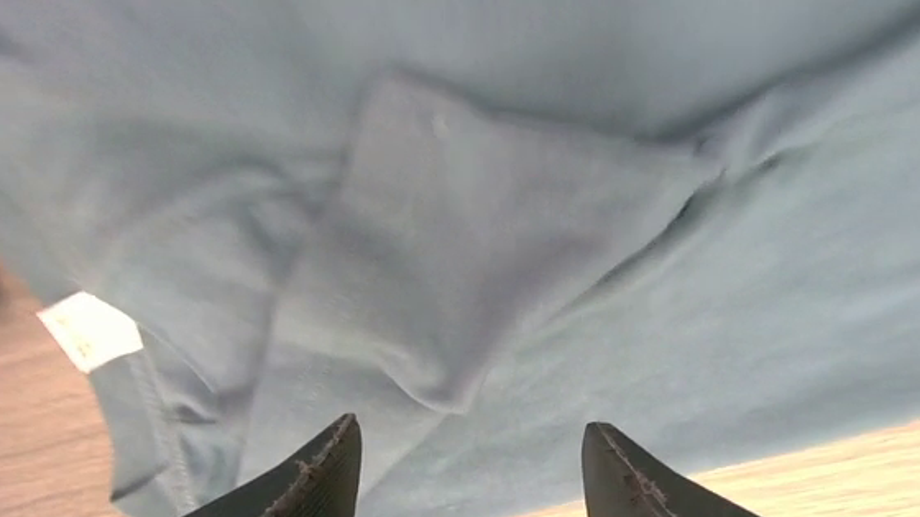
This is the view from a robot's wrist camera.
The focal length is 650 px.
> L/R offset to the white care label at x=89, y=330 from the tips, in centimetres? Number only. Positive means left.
15.5
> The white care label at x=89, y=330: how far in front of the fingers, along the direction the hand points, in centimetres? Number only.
8.8
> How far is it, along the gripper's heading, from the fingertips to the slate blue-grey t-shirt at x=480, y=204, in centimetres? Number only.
9.7
